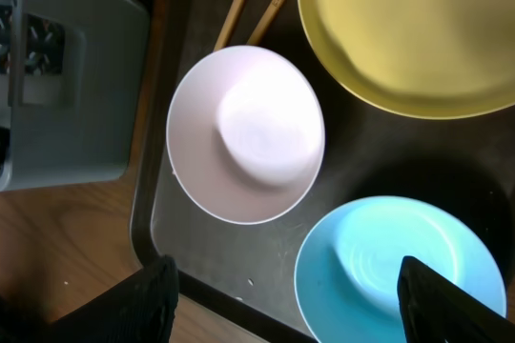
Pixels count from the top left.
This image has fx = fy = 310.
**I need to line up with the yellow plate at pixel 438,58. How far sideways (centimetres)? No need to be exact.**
10 cm to the right

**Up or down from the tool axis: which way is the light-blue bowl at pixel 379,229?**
down

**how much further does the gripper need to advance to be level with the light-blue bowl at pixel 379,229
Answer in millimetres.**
117 mm

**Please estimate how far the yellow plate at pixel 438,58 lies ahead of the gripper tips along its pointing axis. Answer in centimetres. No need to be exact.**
14 cm

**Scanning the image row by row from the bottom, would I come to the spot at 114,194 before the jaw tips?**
no

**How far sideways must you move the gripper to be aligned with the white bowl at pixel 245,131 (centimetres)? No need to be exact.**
3 cm to the left

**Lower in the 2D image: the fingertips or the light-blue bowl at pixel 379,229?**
the fingertips

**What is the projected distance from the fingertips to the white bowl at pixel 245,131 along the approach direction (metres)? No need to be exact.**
0.17 m

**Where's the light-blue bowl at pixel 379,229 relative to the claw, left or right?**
right

